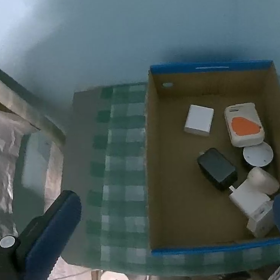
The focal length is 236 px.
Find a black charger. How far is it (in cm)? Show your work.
Position in the image: (217, 168)
Endpoints: (202, 153), (232, 184)
Size in pixels = sqrt((232 - 202)^2 + (184 - 153)^2) = 43 px
True size ≈ 7.6 cm
Distance from the camera = focal length * true size / size in pixels = 236 * 7.6 / 43 = 41.7 cm
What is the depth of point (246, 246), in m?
0.281
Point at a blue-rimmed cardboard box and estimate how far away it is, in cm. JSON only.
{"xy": [217, 68], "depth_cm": 41.6}
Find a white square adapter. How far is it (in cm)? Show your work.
Position in the image: (199, 120)
Endpoints: (196, 134), (202, 106)
Size in pixels = sqrt((202 - 196)^2 + (134 - 106)^2) = 29 px
True size ≈ 5.7 cm
Distance from the camera = focal length * true size / size in pixels = 236 * 5.7 / 29 = 46.4 cm
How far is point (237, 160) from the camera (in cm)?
43.6
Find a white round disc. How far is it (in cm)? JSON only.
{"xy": [258, 155], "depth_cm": 40.4}
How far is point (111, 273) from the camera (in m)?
0.757
